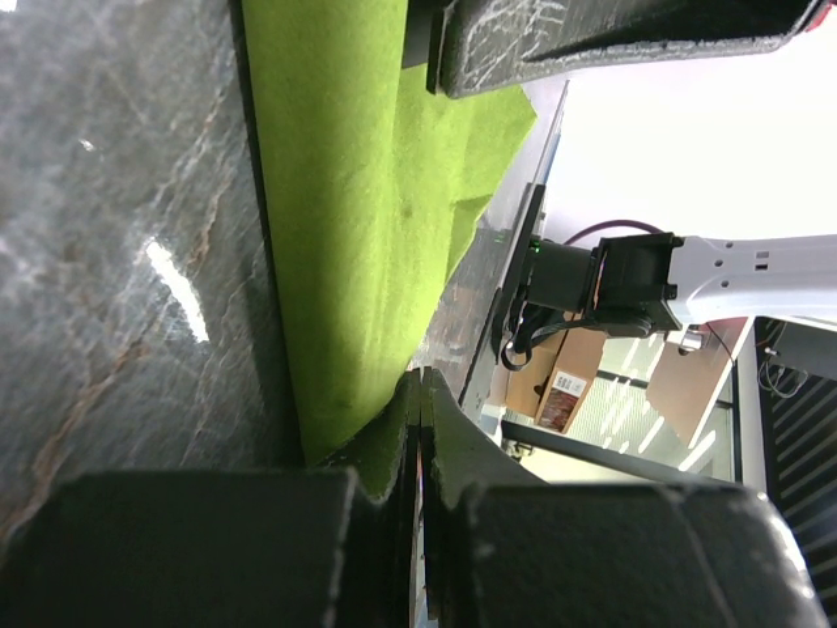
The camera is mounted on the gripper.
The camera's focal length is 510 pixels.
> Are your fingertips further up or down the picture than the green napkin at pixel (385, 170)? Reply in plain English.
The fingertips are further down in the picture.
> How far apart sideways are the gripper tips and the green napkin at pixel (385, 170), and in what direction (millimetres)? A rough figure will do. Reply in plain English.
Something like 5 mm left.
